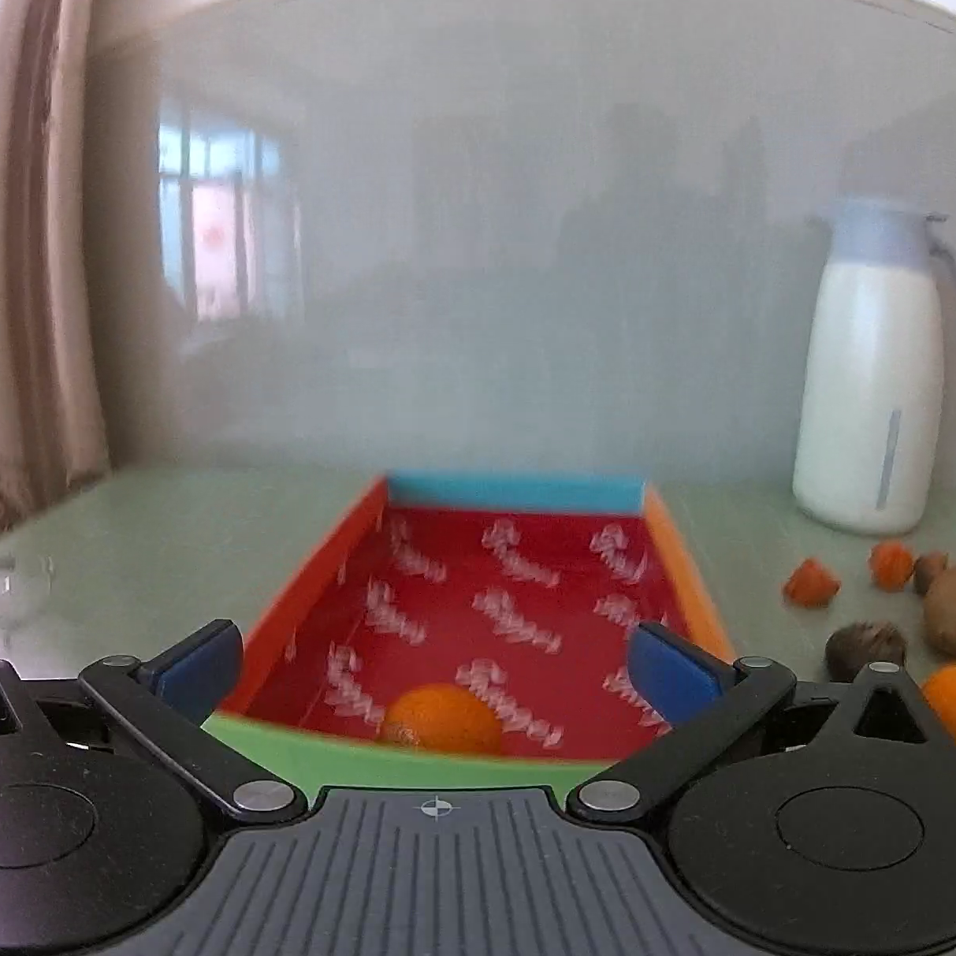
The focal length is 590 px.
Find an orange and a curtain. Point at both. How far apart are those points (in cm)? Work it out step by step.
Orange: pixel (442, 720), depth ≈ 19.2 cm
Curtain: pixel (13, 254), depth ≈ 49.2 cm
Gap in the image plane ≈ 58.0 cm
Depth gap = 49.2 - 19.2 = 30.0 cm
Total distance = sqrt(gap in the image plane^2 + depth gap^2) = sqrt(58.0^2 + 30.0^2) = 65.3 cm
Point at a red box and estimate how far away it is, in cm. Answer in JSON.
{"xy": [312, 594], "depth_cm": 25.8}
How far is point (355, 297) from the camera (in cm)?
53.5
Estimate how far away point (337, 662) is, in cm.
27.2
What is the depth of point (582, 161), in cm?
45.4
